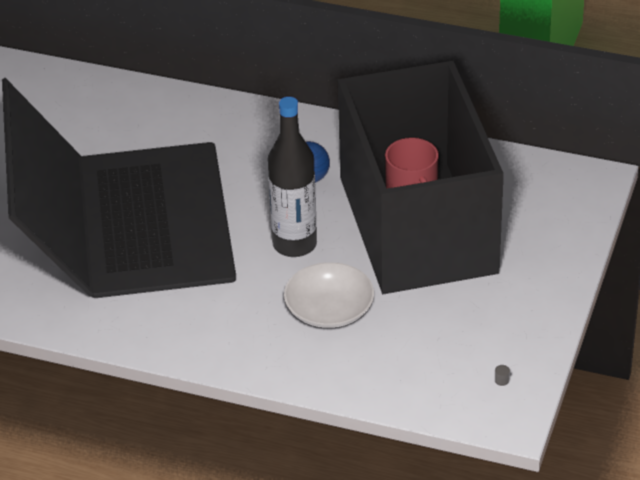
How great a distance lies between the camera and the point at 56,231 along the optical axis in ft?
11.569

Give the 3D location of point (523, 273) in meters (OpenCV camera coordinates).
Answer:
(0.336, 0.055, 3.564)

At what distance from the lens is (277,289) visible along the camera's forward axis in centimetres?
355.1

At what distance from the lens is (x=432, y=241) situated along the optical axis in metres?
3.480

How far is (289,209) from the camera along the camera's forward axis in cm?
353.5

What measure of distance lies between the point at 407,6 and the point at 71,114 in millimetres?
1455

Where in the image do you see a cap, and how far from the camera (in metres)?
[502,375], 3.360 metres

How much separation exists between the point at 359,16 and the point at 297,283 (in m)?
0.576

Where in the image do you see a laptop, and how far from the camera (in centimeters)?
(117, 208), 369.0 centimeters

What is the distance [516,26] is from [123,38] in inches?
40.12

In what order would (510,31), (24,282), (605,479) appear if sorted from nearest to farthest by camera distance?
(24,282)
(605,479)
(510,31)

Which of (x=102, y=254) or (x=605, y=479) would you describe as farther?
(x=605, y=479)

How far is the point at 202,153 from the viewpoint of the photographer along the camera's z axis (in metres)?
3.793

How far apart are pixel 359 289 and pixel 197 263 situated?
0.278 meters

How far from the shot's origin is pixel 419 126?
3.698m

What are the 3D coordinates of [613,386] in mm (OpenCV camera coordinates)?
(575, 287, 4220)

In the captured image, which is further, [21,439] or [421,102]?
[21,439]

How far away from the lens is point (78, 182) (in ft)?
12.210

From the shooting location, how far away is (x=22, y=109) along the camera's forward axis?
3.657 m
